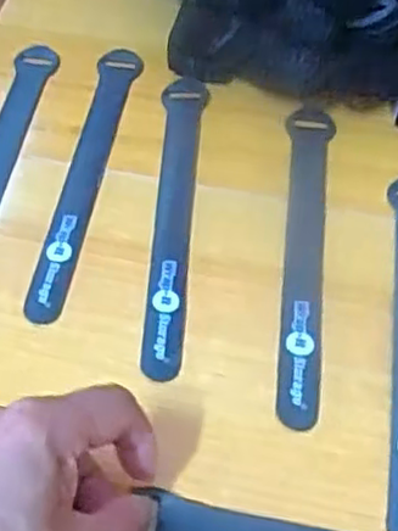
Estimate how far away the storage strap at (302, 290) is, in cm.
41.2
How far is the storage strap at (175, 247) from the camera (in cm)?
43.3
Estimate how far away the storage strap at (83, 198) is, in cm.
45.2
